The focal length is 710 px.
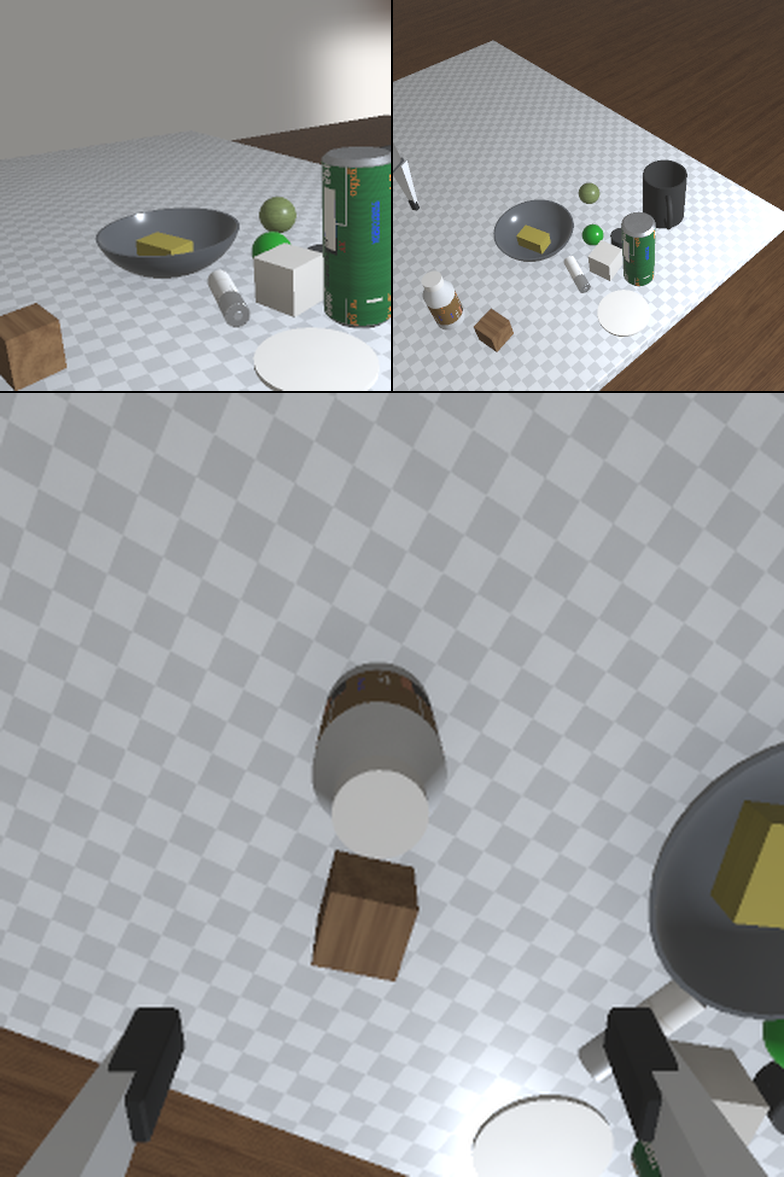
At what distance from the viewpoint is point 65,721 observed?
1.039ft

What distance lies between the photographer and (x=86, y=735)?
0.319 meters

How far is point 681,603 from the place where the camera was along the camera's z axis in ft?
0.995

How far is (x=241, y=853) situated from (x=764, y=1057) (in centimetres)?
31.7

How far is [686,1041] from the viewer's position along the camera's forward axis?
39.5 centimetres

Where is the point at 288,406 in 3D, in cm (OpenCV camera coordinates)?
(-3.9, -14.2, 27.3)

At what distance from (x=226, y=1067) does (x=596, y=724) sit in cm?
27.0

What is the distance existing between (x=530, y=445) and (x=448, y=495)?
3.6 centimetres

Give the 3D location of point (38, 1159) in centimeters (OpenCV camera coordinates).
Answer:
(-4.2, 4.5, 8.4)

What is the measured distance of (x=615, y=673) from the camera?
314 mm

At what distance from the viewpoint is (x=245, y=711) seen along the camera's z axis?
31.7 centimetres

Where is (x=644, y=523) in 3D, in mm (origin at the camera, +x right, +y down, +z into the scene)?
(102, -106, 291)

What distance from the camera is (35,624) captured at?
0.301m

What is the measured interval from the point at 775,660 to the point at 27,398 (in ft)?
1.045

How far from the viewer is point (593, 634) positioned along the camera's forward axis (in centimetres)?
30.7

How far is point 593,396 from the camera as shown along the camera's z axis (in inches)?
10.78
